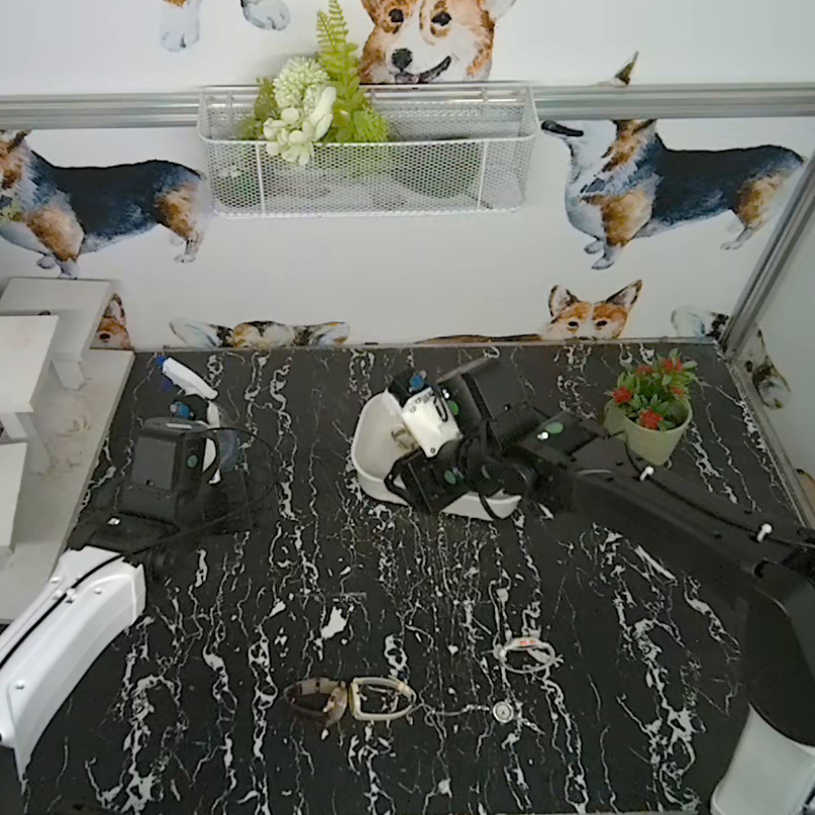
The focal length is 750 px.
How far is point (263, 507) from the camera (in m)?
1.00
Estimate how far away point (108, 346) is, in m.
1.27
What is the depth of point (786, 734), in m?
0.52
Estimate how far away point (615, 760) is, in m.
0.83
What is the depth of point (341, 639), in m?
0.93
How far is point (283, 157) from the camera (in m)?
0.85
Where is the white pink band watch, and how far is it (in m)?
(518, 654), 0.910 m
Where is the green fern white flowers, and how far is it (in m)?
(306, 103), 0.809 m
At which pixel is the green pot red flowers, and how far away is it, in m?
(648, 407), 1.009 m
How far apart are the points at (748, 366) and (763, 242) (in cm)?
22.3
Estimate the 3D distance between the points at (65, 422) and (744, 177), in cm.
104.5
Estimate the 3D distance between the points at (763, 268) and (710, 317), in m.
0.13
